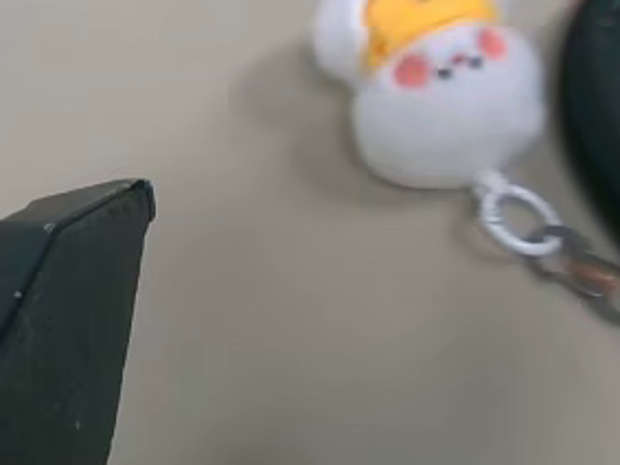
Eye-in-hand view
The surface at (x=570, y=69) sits 9.0 inches from the camera.
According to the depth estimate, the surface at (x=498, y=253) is 8.6 inches from the camera.
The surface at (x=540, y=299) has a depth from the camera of 8.3 inches.
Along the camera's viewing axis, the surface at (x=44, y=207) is 3.5 inches out.
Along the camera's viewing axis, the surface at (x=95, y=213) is 3.4 inches out.
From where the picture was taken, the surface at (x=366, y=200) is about 9.1 inches away.
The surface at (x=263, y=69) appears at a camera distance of 10.3 inches.
